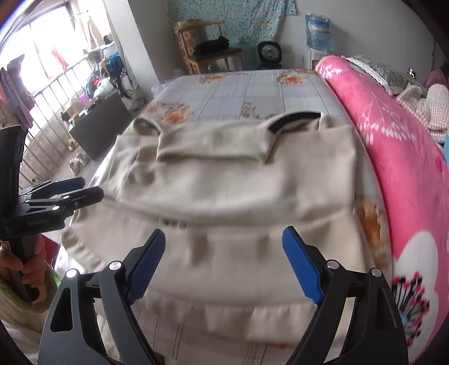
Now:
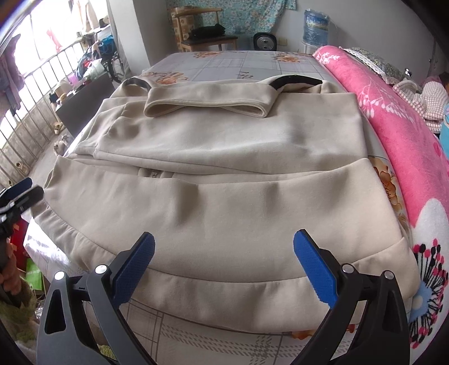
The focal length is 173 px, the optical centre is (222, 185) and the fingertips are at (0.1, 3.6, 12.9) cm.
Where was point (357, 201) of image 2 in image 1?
[334, 251]
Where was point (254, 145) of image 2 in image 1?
[251, 201]
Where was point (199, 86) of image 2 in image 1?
[205, 133]
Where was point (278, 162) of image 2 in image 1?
[269, 218]
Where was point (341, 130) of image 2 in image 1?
[333, 173]
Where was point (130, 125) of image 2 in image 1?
[146, 172]
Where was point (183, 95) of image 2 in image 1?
[190, 143]
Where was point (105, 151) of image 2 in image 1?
[127, 199]
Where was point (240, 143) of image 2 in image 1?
[240, 197]
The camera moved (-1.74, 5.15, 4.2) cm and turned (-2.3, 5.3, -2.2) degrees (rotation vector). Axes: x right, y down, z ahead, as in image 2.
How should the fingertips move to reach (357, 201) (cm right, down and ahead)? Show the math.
Match in image 1: (334, 251)
Lens distortion: too large to triangulate
Estimated depth ~ 12.2 cm
Right of the camera ~ 12.3 cm
Down from the camera ~ 1.5 cm
Offset = (right, down, depth) - fingertips = (12.3, 1.5, 12.2) - (0.1, 3.6, 12.9) = (12.2, -2.1, -0.7) cm
Is that point where the fingertips would close? no
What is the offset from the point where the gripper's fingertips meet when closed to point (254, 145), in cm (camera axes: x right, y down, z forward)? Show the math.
Match in image 1: (251, 201)
Lens distortion: small
Without the rotation = (251, 201) rotated by (2.3, -5.3, 2.2) degrees = (234, 195)
Disparity in y = 195 - 145 = 50 px
Pixels from centre = 195 - 185 = 10 px
Depth = (focal length * move down - pixels from centre * move ahead) / disparity = (173 * 5.15 - 10 * 4.2) / 50 = (890.95 - 42) / 50 = 848.95 / 50 = 17.0 cm
Right of the camera ~ 3.2 cm
Down from the camera ~ -4.1 cm
Offset = (right, down, depth) - fingertips = (3.2, -4.1, 17.0) - (0.1, 3.6, 12.9) = (3.1, -7.7, 4.1) cm
Is that point where the fingertips would close? no
